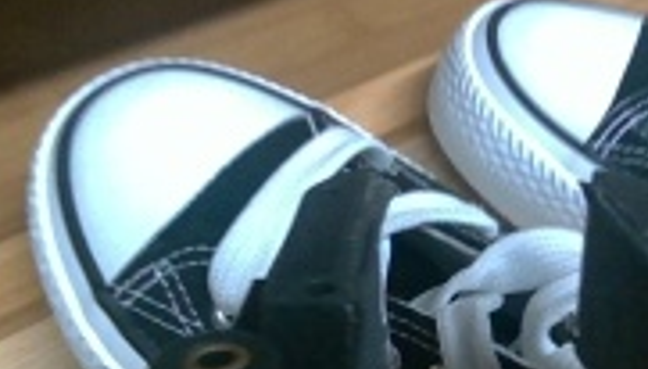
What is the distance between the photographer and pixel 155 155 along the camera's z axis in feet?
0.583

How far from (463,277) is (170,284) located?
62 millimetres

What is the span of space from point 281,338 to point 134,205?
10.3 cm

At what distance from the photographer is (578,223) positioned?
0.637 feet

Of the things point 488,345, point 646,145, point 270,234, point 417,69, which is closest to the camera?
point 488,345

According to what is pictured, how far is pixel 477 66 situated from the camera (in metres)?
0.206

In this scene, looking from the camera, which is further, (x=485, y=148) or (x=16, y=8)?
(x=16, y=8)

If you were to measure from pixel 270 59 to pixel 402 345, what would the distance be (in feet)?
0.476

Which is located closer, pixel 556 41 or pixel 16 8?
pixel 556 41

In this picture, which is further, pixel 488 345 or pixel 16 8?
pixel 16 8

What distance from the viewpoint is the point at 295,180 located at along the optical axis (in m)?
0.167

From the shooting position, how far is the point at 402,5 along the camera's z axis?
0.915 feet

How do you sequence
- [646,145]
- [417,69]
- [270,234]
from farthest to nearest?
[417,69], [646,145], [270,234]

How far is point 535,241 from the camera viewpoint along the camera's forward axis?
0.131 metres

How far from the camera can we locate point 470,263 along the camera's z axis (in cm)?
13.9

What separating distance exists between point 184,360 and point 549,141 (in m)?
0.141

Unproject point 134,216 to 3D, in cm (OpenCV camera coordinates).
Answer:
(-4.0, 0.7, 17.1)

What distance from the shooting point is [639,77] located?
0.197m

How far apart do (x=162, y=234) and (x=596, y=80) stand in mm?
116

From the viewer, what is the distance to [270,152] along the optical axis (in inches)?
7.02

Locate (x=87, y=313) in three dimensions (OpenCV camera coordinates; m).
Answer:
(-0.047, 0.026, 0.162)

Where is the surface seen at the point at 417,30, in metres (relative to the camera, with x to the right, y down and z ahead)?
(0.033, -0.053, 0.271)

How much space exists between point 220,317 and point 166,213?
3.1 cm
